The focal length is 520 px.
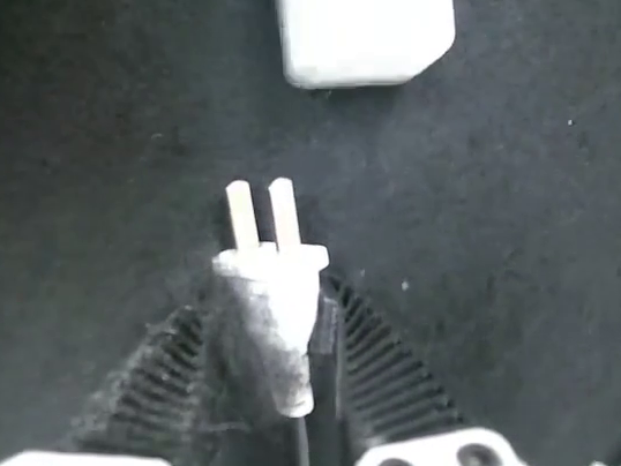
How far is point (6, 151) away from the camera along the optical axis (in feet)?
0.352

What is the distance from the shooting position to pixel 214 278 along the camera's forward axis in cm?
11.8

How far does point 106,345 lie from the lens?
0.386 feet

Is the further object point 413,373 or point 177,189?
point 177,189

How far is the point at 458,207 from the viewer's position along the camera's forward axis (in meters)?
0.130

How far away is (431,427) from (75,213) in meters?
0.082

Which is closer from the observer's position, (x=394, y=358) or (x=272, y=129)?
(x=394, y=358)

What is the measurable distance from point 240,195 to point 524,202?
7.3cm

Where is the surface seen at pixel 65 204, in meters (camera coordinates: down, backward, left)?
(-0.006, -0.111, 0.052)

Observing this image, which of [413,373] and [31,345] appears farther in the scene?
[31,345]

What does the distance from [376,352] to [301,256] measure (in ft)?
0.084

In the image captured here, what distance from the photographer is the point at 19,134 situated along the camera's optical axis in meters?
0.107

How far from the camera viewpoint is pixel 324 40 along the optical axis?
0.100 meters

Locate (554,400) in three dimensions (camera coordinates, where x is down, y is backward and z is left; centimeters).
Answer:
(4.6, -14.5, -6.7)

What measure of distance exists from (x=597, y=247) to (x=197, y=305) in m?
0.105

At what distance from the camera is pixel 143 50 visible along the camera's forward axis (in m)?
0.109

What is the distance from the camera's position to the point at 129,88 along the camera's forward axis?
0.361 feet
